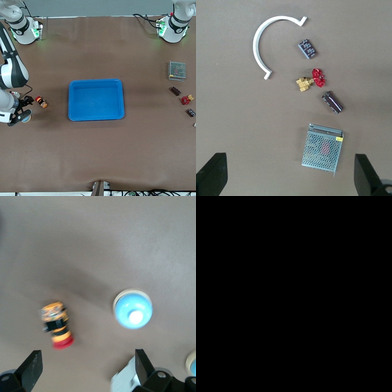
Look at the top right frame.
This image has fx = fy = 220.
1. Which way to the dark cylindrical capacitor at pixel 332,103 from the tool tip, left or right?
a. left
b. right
b. right
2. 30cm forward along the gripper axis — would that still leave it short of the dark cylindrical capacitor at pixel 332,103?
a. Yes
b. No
a. Yes
